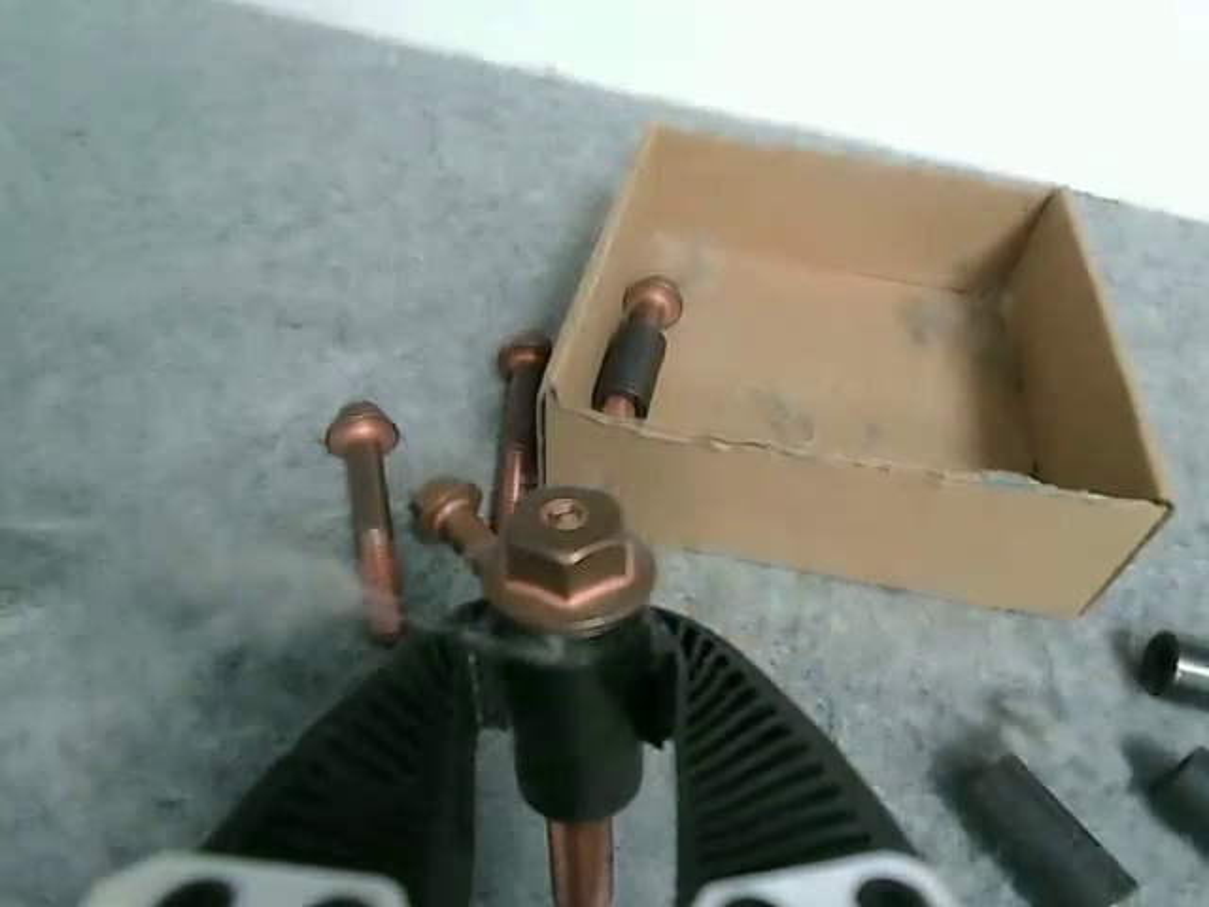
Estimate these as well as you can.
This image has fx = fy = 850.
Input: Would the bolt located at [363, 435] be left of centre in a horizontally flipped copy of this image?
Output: no
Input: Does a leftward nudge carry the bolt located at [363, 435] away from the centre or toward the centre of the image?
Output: away from the centre
